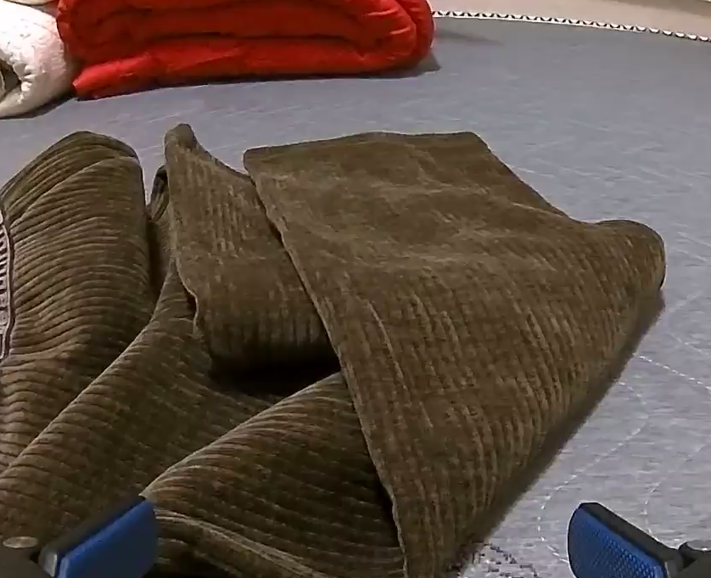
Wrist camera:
**Question:** Give the depth of pixel column 277, row 418 relative to the camera.
A. 34 inches B. 18 inches C. 10 inches D. 5 inches
**Answer:** C.

**Question:** Pixel column 370, row 147 or pixel column 328, row 83, farther from camera?
A. pixel column 328, row 83 B. pixel column 370, row 147
**Answer:** A.

**Question:** Which object lies further away from the lens, pixel column 524, row 450 or pixel column 157, row 282?
A. pixel column 524, row 450 B. pixel column 157, row 282
**Answer:** B.

**Question:** How far are pixel column 524, row 450 and pixel column 370, row 147 from each other?
A. 15 inches B. 7 inches C. 3 inches
**Answer:** A.

**Question:** How much distance separates the camera from pixel column 486, row 577?
A. 36 inches B. 18 inches C. 9 inches D. 71 inches
**Answer:** C.

**Question:** Need depth of pixel column 9, row 451 from the camera.
A. 17 inches B. 11 inches
**Answer:** B.

**Question:** How far is pixel column 157, row 282 away from pixel column 9, row 451?
A. 3 inches B. 2 inches C. 6 inches
**Answer:** C.

